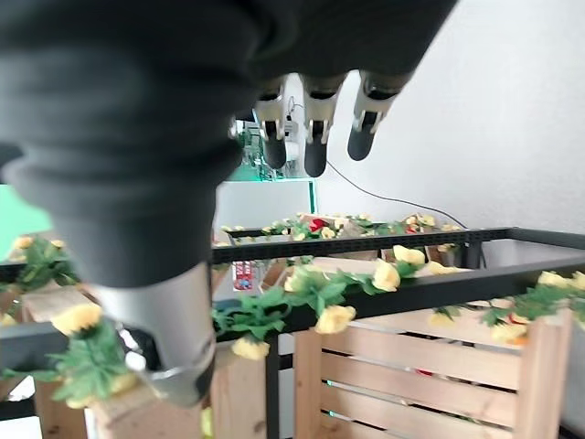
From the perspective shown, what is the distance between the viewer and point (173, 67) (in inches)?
1.83

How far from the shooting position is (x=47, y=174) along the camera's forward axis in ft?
0.175

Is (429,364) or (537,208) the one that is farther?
(537,208)

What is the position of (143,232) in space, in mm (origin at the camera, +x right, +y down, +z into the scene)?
(-29, 0, 62)

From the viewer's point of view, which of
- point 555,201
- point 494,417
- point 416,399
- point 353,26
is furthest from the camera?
point 555,201

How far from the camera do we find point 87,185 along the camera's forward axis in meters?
0.054

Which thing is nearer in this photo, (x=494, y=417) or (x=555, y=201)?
(x=494, y=417)

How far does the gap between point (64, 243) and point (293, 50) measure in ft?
0.234

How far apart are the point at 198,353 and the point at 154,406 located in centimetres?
18.7

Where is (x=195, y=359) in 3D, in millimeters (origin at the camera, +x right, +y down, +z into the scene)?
(-26, 39, 90)

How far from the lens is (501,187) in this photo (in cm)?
90.6

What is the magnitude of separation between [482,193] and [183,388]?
1.112 meters

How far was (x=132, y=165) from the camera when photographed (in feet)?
0.174

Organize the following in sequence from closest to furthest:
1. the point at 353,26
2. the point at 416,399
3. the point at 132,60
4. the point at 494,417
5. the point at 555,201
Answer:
the point at 132,60 < the point at 353,26 < the point at 494,417 < the point at 416,399 < the point at 555,201

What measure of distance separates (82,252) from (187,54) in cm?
4.9

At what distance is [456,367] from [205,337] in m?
0.586

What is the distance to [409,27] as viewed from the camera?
0.230 ft

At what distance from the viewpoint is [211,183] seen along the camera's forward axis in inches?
2.50

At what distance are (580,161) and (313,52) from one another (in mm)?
1054

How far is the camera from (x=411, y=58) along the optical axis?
8.0 cm

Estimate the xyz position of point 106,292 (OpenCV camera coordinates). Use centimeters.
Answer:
(-4.4, 1.5, 7.4)

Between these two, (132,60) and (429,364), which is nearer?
(132,60)

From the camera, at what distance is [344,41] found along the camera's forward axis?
0.071 metres
